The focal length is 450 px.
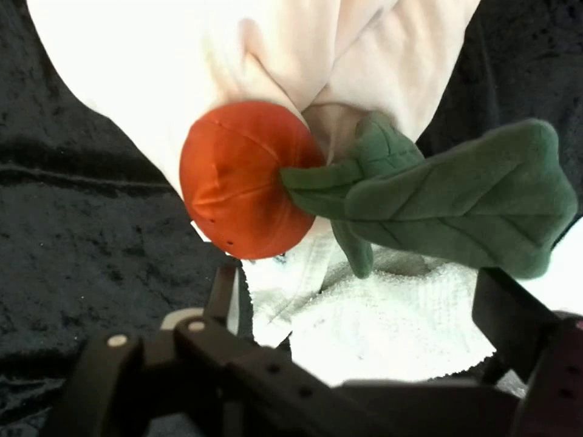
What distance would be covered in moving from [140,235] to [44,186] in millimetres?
74

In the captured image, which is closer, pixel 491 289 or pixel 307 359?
pixel 491 289

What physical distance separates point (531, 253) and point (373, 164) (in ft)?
0.26

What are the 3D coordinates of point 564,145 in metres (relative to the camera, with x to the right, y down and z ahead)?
(0.192, -0.051, 0.322)

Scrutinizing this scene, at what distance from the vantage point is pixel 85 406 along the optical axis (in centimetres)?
8.5

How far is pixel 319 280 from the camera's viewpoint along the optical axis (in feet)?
1.01

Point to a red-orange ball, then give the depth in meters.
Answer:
(250, 182), 0.218 meters

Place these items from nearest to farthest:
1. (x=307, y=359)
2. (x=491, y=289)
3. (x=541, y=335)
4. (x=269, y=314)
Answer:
(x=541, y=335)
(x=491, y=289)
(x=269, y=314)
(x=307, y=359)

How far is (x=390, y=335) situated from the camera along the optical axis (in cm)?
30.2

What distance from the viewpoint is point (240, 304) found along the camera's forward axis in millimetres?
346

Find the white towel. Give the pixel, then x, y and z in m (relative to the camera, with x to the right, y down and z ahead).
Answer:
(393,328), at (0.068, 0.073, 0.299)

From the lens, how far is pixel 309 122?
252mm

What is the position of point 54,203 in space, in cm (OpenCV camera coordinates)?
(-16.9, -1.1, 31.3)

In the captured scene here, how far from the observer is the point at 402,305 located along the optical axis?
290mm

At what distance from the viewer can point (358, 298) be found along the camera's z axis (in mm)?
298

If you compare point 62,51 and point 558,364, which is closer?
point 558,364

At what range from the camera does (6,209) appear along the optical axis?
12.31 inches

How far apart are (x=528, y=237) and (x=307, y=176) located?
3.83 inches

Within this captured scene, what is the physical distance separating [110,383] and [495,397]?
0.08 metres
